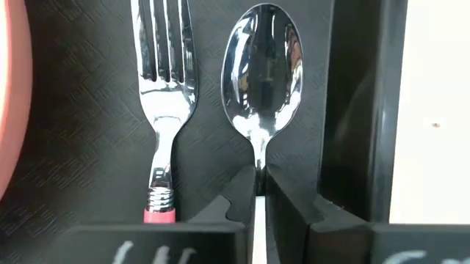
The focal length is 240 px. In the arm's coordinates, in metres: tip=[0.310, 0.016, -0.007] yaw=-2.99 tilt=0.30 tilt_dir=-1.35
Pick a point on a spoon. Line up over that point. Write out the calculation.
Spoon: pixel (261, 70)
Where the gripper would land: (258, 172)
Gap right in the image ≈ 0.001 m
Gap up in the image ≈ 0.045 m
Image right, in the arm's axes = (cos(yaw), sin(yaw)) = (cos(-2.99), sin(-2.99)) = (-0.989, -0.151)
Image up, in the arm's axes = (-sin(yaw), cos(yaw)) = (0.151, -0.989)
Move = gap right × image right + gap up × image up = 0.001 × (-0.989, -0.151) + 0.045 × (0.151, -0.989) = (0.006, -0.045) m
Goal = tip + move = (0.310, 0.016) + (0.006, -0.045) = (0.316, -0.029) m
Length of the move = √(0.006² + (-0.045)²) = 0.045 m
Already lined up (within 0.02 m)? 0.045 ≥ 0.02, so no
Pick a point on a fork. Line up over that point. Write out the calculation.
Fork: pixel (163, 87)
Where the gripper would land: (258, 172)
Gap right in the image ≈ -0.043 m
Gap up in the image ≈ 0.039 m
Image right, in the arm's axes = (cos(yaw), sin(yaw)) = (cos(-2.99), sin(-2.99)) = (-0.989, -0.151)
Image up, in the arm's axes = (-sin(yaw), cos(yaw)) = (0.151, -0.989)
Move = gap right × image right + gap up × image up = -0.043 × (-0.989, -0.151) + 0.039 × (0.151, -0.989) = (0.048, -0.032) m
Goal = tip + move = (0.310, 0.016) + (0.048, -0.032) = (0.358, -0.016) m
Length of the move = √(0.048² + (-0.032)²) = 0.058 m
Already lined up (within 0.02 m)? 0.058 ≥ 0.02, so no
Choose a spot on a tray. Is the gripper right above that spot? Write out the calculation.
Tray: pixel (89, 110)
Where the gripper would land: (258, 172)
Gap right in the image ≈ -0.078 m
Gap up in the image ≈ 0.029 m
Image right, in the arm's axes = (cos(yaw), sin(yaw)) = (cos(-2.99), sin(-2.99)) = (-0.989, -0.151)
Image up, in the arm's axes = (-sin(yaw), cos(yaw)) = (0.151, -0.989)
Move = gap right × image right + gap up × image up = -0.078 × (-0.989, -0.151) + 0.029 × (0.151, -0.989) = (0.082, -0.017) m
Goal = tip + move = (0.310, 0.016) + (0.082, -0.017) = (0.392, -0.001) m
Length of the move = √(0.082² + (-0.017)²) = 0.084 m
Lined up (within 0.02 m)? 0.084 ≥ 0.02, so no
